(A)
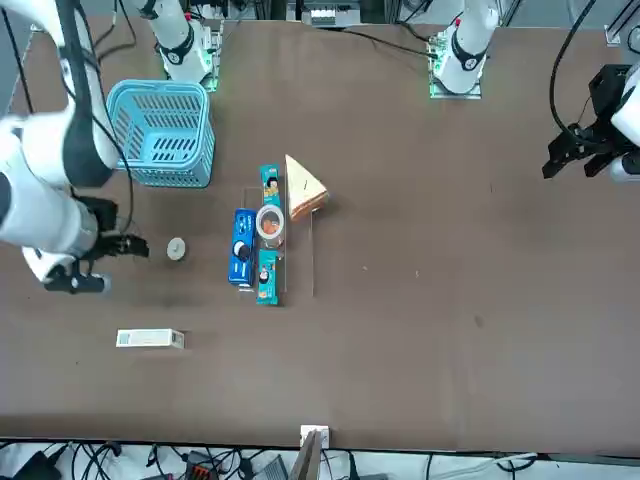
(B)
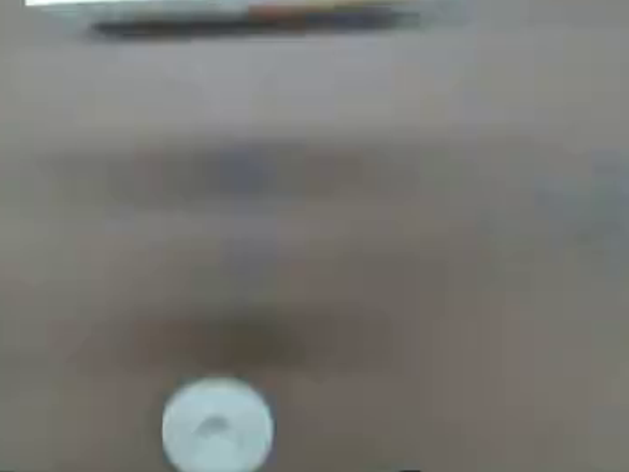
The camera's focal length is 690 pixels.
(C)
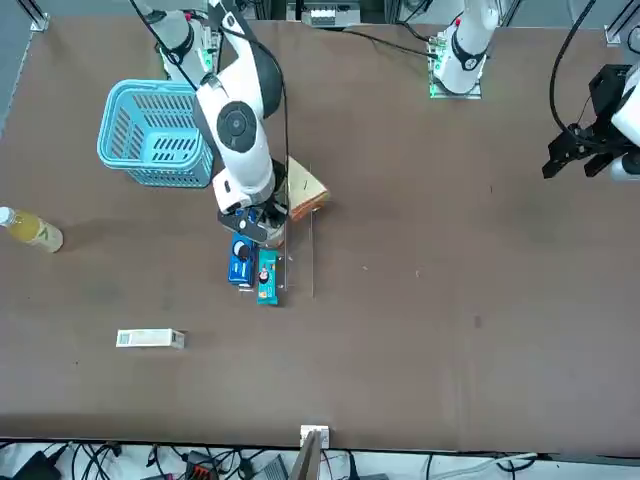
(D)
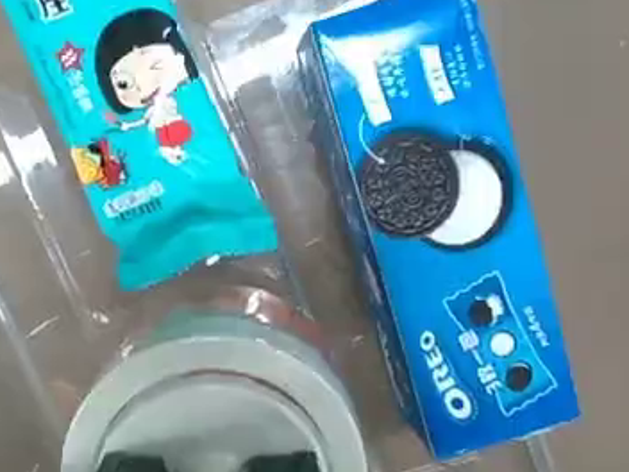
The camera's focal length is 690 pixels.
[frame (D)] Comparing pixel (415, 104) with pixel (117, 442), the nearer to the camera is pixel (117, 442).
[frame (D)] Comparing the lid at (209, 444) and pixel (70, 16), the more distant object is pixel (70, 16).
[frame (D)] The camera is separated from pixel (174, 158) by 21 centimetres.
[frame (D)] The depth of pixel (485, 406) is 27 centimetres.
